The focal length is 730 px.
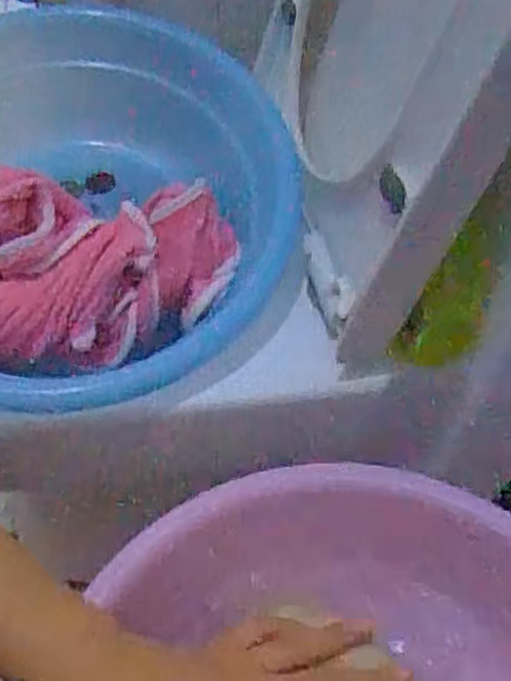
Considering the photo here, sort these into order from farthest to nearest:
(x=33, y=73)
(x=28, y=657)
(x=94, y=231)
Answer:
1. (x=33, y=73)
2. (x=94, y=231)
3. (x=28, y=657)

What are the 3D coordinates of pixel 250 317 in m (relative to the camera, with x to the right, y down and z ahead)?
(-0.004, -0.020, 0.568)

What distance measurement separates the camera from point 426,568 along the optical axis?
1.580 feet

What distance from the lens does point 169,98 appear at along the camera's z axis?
2.065 ft

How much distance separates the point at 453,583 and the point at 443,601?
0.014 meters

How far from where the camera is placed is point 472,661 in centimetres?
48.2

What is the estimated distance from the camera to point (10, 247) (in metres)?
0.541

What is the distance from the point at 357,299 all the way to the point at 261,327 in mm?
81

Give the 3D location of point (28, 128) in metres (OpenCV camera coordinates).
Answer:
(-0.221, -0.206, 0.680)

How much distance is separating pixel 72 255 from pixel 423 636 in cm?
34.8

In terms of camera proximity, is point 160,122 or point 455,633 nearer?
point 455,633

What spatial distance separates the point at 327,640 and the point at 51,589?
0.157 metres

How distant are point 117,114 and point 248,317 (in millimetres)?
240

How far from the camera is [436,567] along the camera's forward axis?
0.479 m

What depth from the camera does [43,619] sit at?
15.25 inches

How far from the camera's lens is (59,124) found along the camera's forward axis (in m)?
0.679

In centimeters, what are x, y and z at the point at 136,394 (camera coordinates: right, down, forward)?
(-8.4, 3.6, 52.3)

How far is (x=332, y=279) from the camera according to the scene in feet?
1.807

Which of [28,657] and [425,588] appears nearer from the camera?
[28,657]

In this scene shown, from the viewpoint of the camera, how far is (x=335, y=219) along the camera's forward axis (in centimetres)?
55.3

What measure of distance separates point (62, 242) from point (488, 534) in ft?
1.150

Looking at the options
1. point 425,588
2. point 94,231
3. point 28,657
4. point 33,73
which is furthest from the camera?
point 33,73

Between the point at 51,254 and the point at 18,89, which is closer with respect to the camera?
the point at 51,254
